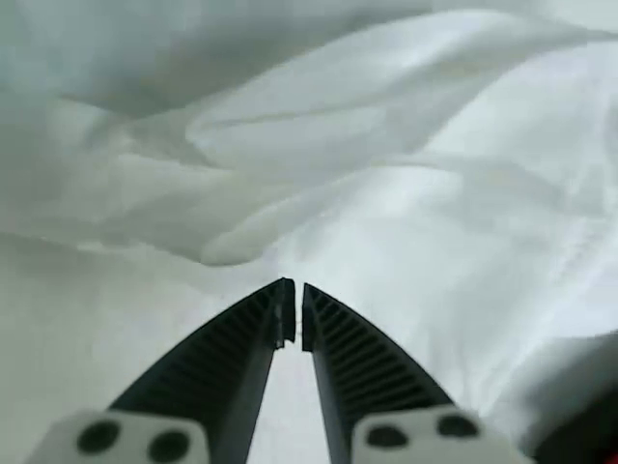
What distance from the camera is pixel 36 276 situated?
165 mm

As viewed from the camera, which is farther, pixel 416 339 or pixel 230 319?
pixel 416 339

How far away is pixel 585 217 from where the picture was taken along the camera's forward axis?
5.84 inches

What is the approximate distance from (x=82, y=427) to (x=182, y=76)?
102 millimetres

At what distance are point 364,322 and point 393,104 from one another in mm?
68

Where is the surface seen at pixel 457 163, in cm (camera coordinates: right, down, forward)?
(4.6, -2.2, 14.3)

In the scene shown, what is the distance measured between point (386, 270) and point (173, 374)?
0.294ft

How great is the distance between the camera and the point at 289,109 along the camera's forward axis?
0.14 metres

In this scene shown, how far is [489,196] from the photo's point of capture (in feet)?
0.48

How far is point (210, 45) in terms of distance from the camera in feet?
0.43

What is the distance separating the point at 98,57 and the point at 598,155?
0.16 meters

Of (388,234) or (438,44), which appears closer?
(438,44)

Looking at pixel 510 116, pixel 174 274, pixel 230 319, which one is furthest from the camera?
pixel 174 274

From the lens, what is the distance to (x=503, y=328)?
16.7 centimetres

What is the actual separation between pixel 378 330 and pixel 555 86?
9.2 centimetres

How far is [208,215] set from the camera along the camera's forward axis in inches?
6.04

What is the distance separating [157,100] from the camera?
0.14 metres

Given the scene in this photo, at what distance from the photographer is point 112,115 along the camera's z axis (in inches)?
5.49

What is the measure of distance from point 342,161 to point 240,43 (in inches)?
1.87

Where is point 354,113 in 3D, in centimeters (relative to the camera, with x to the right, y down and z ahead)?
(1.2, -3.8, 13.8)

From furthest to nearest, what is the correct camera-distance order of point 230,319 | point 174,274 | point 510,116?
point 174,274 → point 510,116 → point 230,319

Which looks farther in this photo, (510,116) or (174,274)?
(174,274)

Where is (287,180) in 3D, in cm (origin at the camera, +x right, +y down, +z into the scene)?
(-1.0, -1.8, 14.8)
